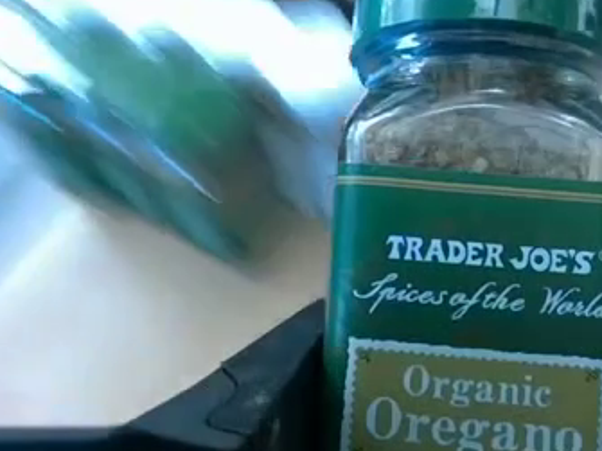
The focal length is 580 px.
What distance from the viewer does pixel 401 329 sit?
0.246 feet

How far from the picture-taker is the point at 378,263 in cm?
7.7

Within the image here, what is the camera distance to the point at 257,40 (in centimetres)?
25.3

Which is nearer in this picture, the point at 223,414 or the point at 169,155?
the point at 223,414

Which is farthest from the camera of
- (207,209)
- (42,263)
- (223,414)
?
(42,263)

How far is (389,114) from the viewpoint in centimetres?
8.2

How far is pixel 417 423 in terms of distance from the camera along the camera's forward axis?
0.07 metres

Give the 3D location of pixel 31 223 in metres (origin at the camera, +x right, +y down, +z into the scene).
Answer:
(-0.151, -0.001, 0.360)

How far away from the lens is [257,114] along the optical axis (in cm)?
25.5

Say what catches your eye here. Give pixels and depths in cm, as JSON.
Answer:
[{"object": "green-lidded oregano jar", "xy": [477, 229], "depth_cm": 7.4}]

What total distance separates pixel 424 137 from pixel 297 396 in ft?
0.12

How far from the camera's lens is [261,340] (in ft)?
0.28

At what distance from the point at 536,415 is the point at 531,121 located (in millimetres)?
39

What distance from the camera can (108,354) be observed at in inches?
12.07

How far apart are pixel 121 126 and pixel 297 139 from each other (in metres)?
0.07

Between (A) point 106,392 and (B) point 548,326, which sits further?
(A) point 106,392

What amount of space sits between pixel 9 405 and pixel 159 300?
0.08 meters

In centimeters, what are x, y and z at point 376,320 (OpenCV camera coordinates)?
(1.0, 1.2, 7.6)
